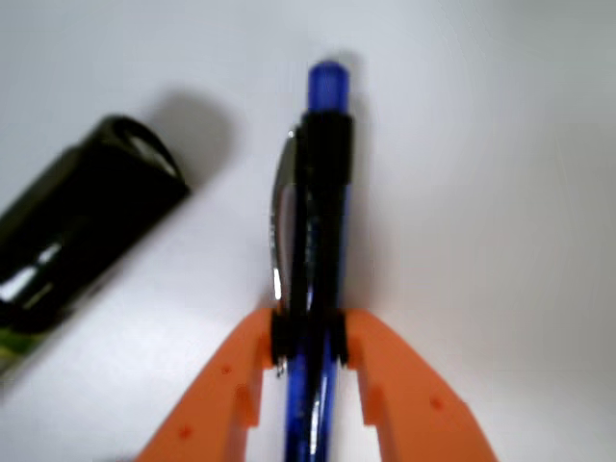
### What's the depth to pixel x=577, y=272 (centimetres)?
Looks like 13.6cm.

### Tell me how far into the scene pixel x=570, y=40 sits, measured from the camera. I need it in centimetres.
Close to 12.4cm.

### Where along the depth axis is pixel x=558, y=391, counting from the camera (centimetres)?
The depth is 14.3cm.

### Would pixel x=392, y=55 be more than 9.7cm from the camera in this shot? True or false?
true

